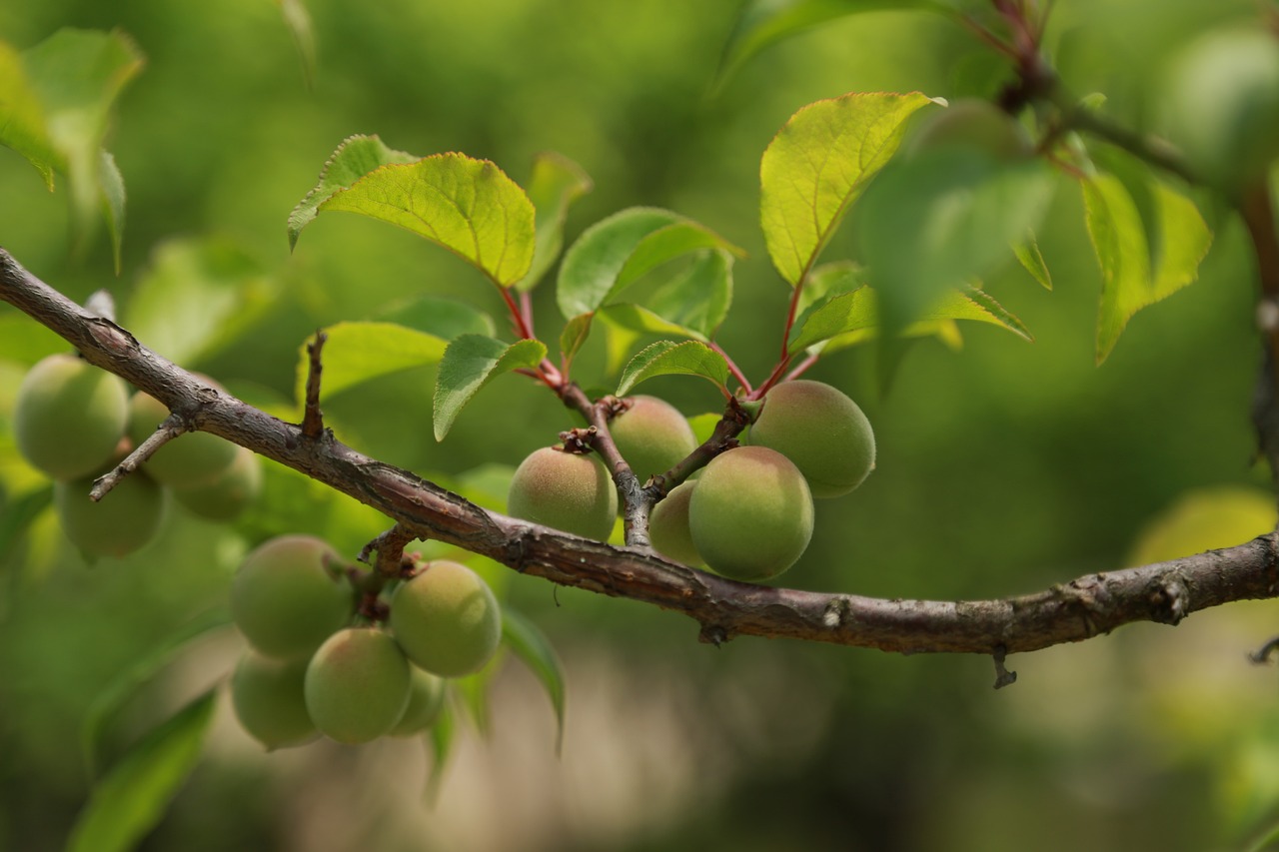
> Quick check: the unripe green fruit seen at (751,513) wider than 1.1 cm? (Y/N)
Y.
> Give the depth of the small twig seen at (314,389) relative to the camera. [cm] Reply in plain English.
About 30 cm from the camera.
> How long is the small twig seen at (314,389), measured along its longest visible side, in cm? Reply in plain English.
Estimated 2 cm.
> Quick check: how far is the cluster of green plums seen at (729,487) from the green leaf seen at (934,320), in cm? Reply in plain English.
Estimated: 5 cm.
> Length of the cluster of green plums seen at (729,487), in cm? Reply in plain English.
close to 7 cm
